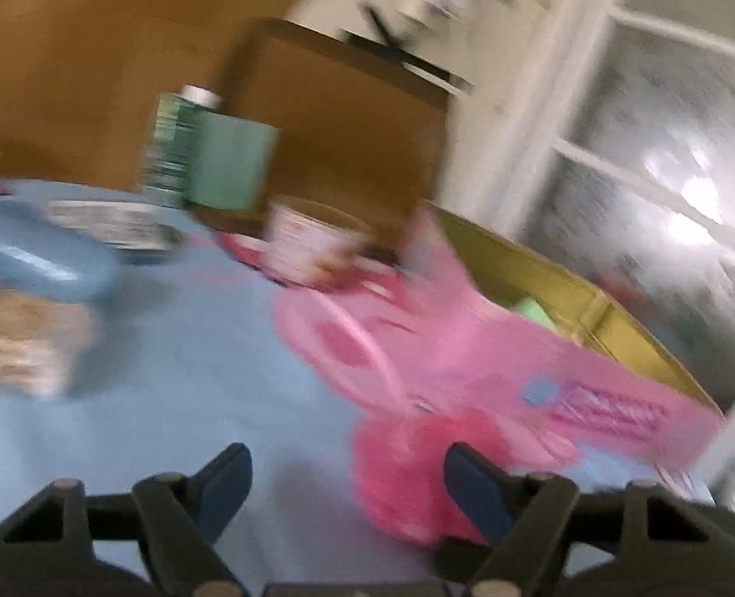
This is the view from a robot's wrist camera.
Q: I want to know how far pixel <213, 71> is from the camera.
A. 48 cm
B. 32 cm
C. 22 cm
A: A
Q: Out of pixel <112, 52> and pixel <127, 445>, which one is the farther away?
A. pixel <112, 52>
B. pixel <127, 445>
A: A
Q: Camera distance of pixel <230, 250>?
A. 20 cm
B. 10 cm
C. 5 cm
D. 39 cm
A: D
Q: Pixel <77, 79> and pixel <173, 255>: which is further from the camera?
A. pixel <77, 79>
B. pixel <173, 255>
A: A
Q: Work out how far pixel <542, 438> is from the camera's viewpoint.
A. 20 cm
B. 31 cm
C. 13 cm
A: B
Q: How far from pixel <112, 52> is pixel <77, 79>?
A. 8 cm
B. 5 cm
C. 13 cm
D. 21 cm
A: B
